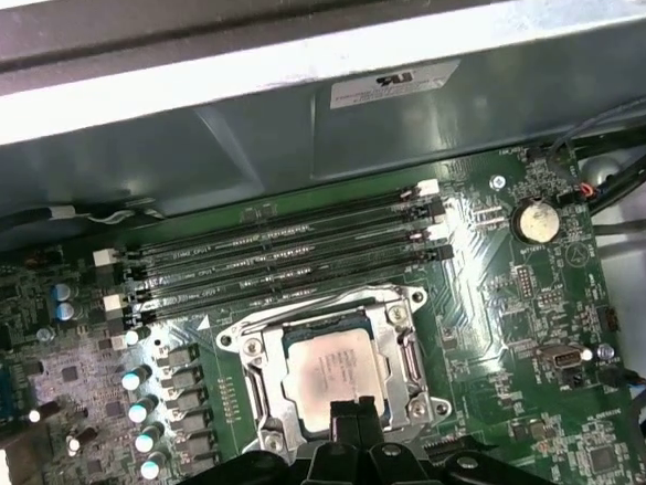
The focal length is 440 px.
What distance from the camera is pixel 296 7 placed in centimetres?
6.3

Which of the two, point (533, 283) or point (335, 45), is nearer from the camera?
point (335, 45)

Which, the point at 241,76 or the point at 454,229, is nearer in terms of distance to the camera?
the point at 241,76

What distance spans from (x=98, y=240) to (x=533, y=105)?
7.66 inches

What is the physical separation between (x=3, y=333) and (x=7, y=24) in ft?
0.62

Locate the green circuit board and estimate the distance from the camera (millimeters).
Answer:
(508, 309), 214 millimeters

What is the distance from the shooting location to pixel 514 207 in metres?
0.22

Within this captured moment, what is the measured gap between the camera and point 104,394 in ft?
0.67

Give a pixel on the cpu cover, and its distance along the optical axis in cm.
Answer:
(403,358), 20.5 cm

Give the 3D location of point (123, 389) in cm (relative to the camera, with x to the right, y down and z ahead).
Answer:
(-9.4, 6.9, 20.6)

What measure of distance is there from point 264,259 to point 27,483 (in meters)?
0.14

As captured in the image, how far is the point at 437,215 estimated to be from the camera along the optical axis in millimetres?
204

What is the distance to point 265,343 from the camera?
203mm

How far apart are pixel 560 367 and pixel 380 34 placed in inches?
7.55

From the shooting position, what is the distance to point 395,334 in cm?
20.6

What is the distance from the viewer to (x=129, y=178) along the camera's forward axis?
0.481 ft

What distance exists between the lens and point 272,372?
203mm

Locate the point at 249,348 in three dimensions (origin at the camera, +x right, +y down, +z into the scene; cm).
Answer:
(-3.4, 4.9, 20.3)

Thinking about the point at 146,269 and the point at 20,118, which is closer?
the point at 20,118
